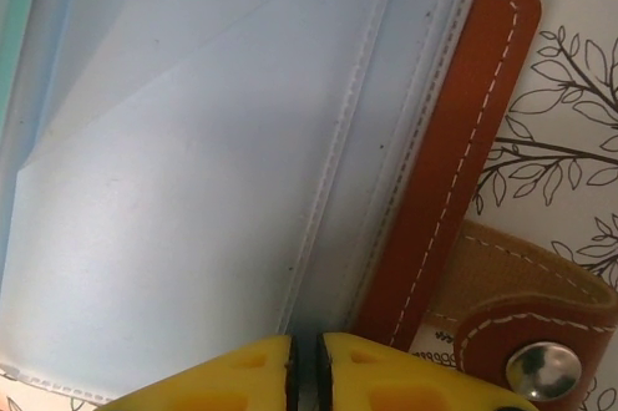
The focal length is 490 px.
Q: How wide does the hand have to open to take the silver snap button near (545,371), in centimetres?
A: 1.1 cm
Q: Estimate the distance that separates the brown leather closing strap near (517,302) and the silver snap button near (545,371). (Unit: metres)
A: The distance is about 0.011 m.
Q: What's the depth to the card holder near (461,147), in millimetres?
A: Looks like 86 mm.
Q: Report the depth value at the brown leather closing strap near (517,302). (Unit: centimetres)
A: The depth is 8.1 cm.
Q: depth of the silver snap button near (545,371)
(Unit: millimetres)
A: Roughly 76 mm.
